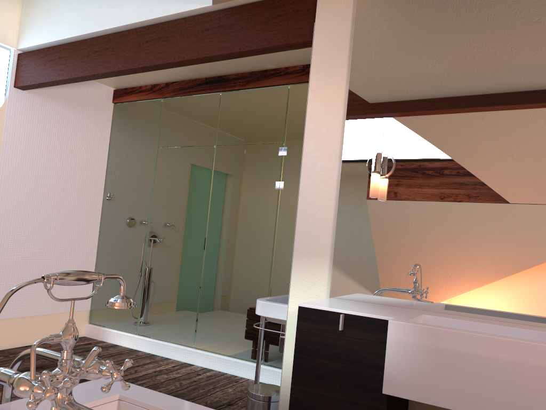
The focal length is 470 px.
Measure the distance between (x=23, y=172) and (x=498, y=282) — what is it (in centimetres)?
378

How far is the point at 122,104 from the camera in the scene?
15.7ft

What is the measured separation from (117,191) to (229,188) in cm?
135

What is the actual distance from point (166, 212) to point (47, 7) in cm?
191

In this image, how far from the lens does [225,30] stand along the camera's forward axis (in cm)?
289

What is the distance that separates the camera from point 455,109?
2126mm

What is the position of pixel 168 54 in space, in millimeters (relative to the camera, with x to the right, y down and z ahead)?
(-689, -1114, 3106)

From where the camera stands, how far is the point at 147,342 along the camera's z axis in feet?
14.1

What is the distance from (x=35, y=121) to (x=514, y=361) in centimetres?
408

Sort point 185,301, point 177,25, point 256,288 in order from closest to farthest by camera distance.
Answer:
point 177,25
point 256,288
point 185,301

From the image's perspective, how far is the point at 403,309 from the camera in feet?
6.85

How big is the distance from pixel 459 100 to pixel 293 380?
4.73 ft

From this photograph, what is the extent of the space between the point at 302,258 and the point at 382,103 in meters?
0.86

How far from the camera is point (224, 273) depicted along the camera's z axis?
13.0 feet

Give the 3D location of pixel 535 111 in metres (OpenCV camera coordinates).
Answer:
(1.09, -0.47, 1.96)

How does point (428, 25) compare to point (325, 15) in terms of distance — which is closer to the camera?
point (428, 25)

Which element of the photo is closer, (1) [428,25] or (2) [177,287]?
(1) [428,25]

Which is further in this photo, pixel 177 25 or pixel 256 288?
pixel 256 288

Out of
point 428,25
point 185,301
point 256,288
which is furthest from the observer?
point 185,301

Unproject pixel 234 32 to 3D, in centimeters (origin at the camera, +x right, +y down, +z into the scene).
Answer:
(-23, -115, 286)

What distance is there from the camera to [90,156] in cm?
463

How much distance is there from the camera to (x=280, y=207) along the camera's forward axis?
3.74m

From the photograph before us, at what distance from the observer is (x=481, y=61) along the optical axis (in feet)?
6.89
